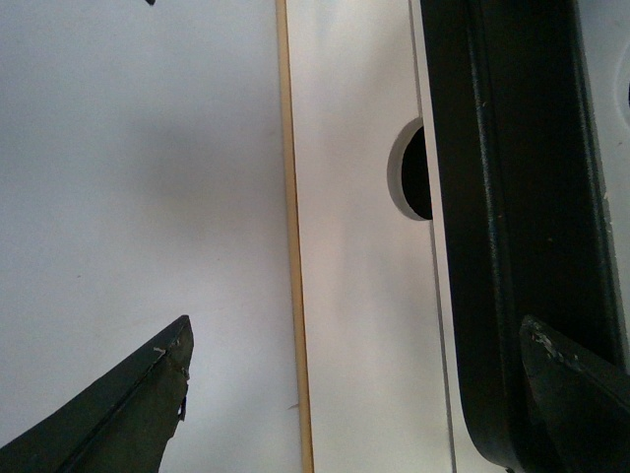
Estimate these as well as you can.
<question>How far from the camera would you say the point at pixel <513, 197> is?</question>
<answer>8.8 cm.</answer>
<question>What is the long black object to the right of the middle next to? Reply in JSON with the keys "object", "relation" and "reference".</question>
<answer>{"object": "long black object", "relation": "next to", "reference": "pale panel with a round opening"}</answer>
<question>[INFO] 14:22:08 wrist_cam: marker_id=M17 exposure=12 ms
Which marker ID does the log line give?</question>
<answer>The log line gives the marker ID as M17.</answer>
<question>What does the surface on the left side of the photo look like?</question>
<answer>It is a smooth, flat, pale grey or white surface.</answer>
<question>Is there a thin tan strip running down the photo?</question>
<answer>Yes, there is.</answer>
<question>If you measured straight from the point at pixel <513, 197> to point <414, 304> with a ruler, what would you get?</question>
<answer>6.3 cm.</answer>
